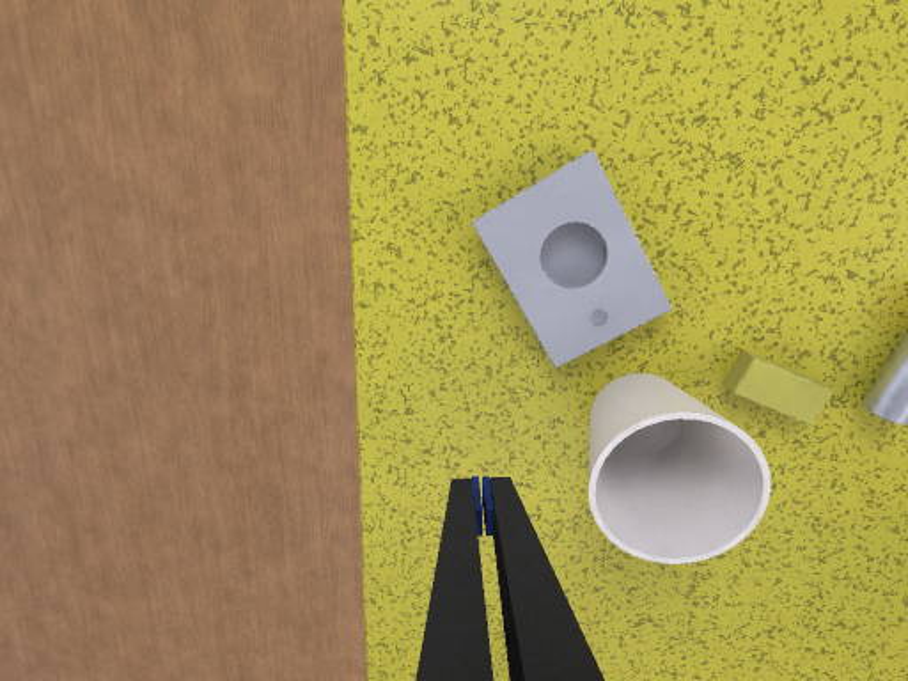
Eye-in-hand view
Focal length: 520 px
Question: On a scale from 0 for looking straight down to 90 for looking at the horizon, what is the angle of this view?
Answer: Approximately 18 deg.

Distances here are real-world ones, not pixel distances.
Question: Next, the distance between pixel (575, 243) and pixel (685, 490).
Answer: Approximately 5.6 inches.

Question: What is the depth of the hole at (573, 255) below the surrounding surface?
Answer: Approximately 0.5 inches.

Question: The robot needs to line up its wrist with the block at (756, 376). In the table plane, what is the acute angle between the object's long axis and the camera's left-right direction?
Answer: Approximately 22 deg.

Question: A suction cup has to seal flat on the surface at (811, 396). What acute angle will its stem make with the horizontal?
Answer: Approximately 89 deg.

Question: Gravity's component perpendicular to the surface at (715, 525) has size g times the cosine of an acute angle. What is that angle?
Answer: Approximately 81 deg.

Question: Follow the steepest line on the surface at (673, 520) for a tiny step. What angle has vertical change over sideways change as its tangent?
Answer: Approximately 81 deg.

